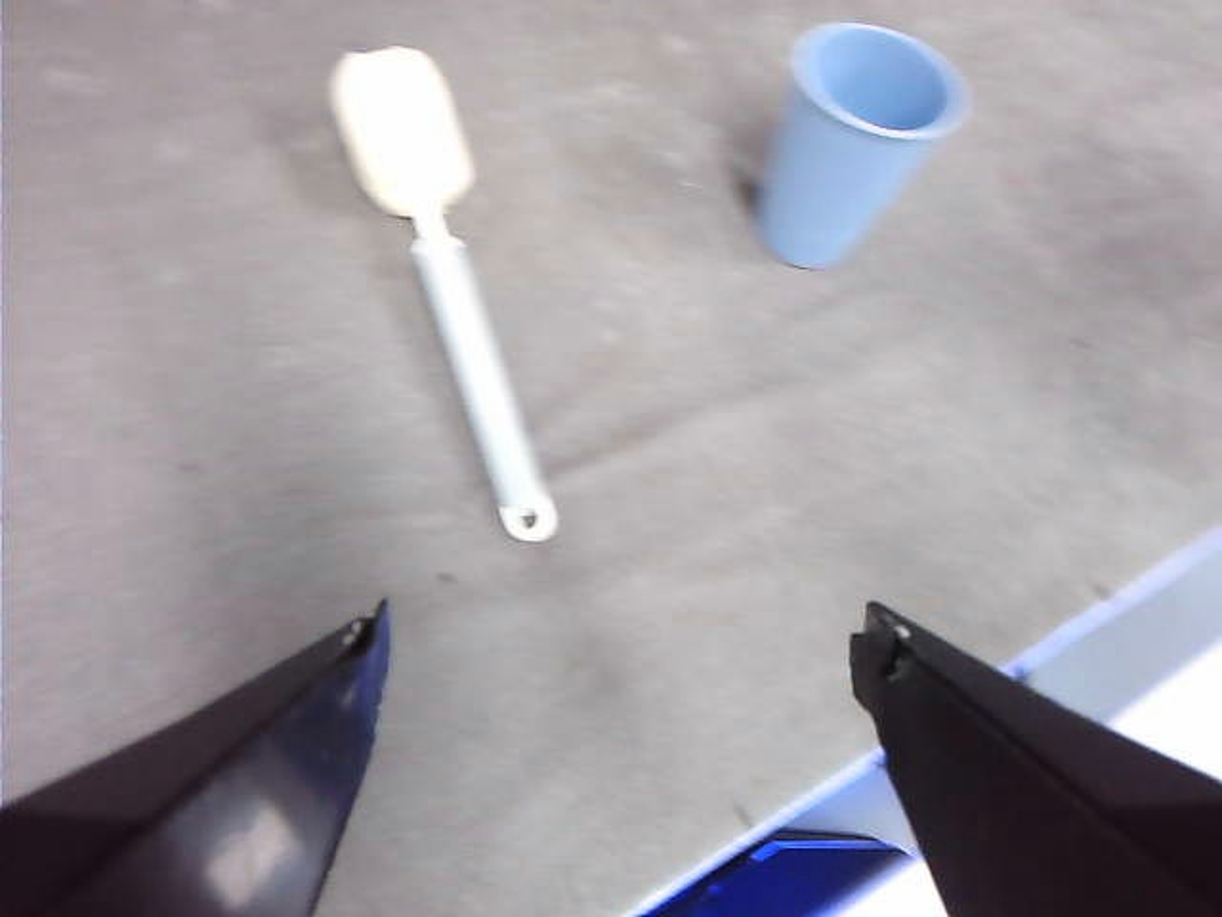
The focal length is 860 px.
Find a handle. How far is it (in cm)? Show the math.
Pixel: (527, 511)
Edge pixels: (463, 394), (507, 380)
Apparent size = √((507 - 463)² + (394 - 380)²) = 46 px
Real size ≈ 2.1 cm
Depth = focal length · real size / apparent size = 860 · 2.1 / 46 = 39.3 cm
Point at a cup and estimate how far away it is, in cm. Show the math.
Pixel: (875, 96)
Edge pixels: (791, 96), (899, 190)
Apparent size = √((899 - 791)² + (190 - 96)²) = 143 px
Real size ≈ 7.1 cm
Depth = focal length · real size / apparent size = 860 · 7.1 / 143 = 42.7 cm
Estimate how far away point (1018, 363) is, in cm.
49.3
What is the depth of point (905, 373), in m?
0.475
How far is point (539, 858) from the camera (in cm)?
32.6
